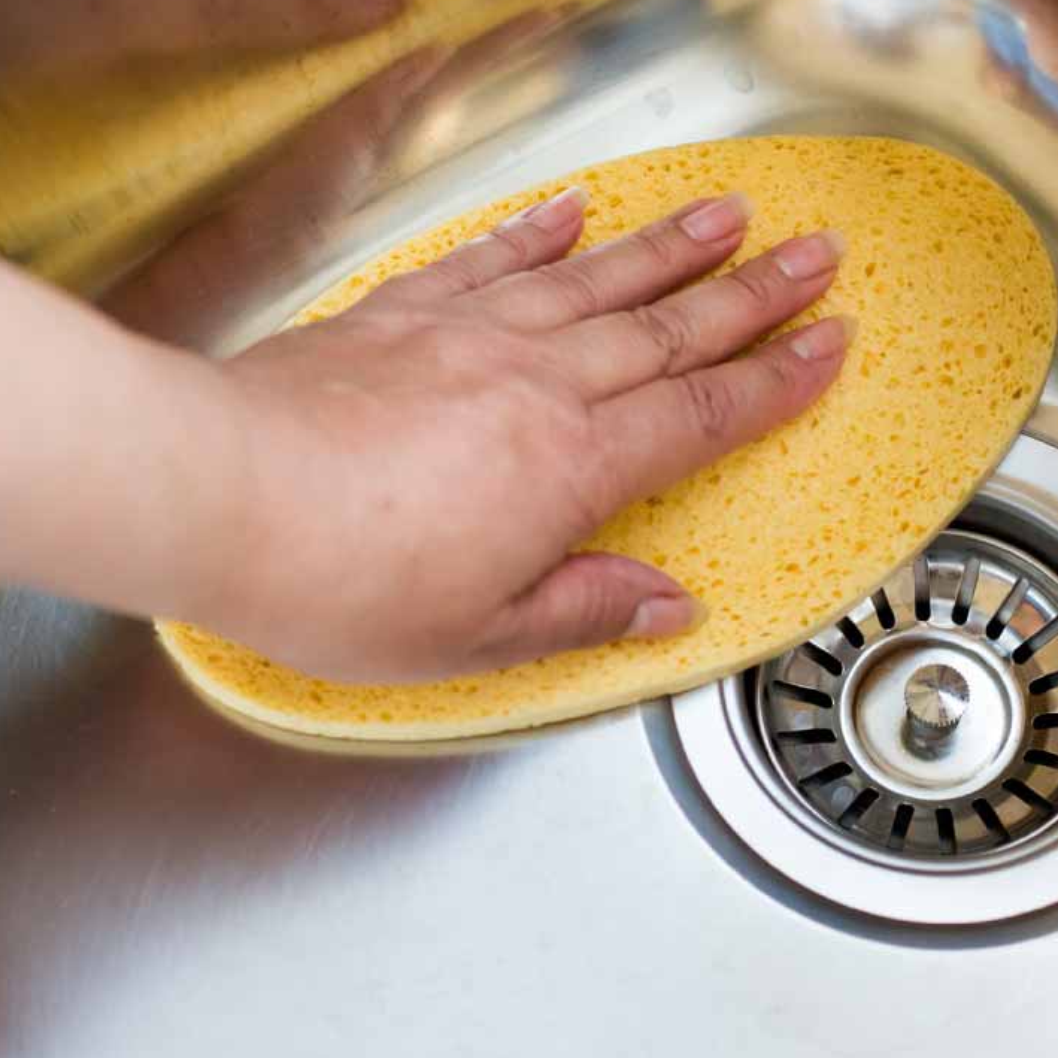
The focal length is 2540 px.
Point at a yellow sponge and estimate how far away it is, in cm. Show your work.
Pixel: (778, 487)
Endpoints: (321, 734), (1027, 218)
Size in the image = √((1027 − 321)² + (734 − 218)²) = 874 px
Physical size ≈ 18.0 cm
Distance = focal length × physical size ÷ size in the image = 2540 × 18.0 ÷ 874 = 52.3 cm
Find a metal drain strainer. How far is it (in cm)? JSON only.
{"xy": [975, 705], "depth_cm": 52.7}
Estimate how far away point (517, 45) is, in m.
0.57
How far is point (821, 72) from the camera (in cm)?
57.5
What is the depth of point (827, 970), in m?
0.49
